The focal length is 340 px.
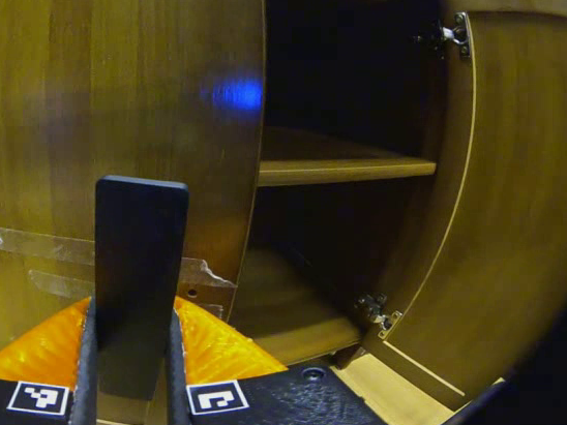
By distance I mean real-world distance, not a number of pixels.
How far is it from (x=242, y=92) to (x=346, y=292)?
0.44 meters

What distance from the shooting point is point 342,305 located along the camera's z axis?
0.51m

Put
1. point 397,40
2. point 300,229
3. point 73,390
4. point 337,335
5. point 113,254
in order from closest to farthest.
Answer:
point 73,390 → point 113,254 → point 397,40 → point 337,335 → point 300,229

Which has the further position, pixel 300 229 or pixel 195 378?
pixel 300 229

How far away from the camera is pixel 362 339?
45.6 cm

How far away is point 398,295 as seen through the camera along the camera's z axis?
0.41 metres

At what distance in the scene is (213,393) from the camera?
0.08 metres

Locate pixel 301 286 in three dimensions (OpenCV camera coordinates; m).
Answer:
(0.040, 0.144, 0.569)

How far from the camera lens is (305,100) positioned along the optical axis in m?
0.51

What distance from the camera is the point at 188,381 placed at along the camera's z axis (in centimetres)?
8.6

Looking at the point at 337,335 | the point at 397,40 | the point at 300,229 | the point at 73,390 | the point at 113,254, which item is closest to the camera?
the point at 73,390

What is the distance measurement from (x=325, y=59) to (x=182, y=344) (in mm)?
486

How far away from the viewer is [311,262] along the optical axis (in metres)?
0.59

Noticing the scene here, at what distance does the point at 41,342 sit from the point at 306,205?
20.66 inches

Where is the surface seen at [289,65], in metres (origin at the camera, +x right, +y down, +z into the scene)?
(0.026, -0.259, 0.491)

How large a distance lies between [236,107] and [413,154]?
0.965 ft

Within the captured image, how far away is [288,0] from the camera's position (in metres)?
0.36

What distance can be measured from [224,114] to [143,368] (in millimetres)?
127

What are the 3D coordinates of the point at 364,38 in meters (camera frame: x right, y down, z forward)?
(0.134, -0.243, 0.386)

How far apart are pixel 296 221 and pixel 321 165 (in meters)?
0.36

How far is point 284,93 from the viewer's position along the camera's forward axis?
51.1cm

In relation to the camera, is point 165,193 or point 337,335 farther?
point 337,335

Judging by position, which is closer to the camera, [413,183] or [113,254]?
[113,254]
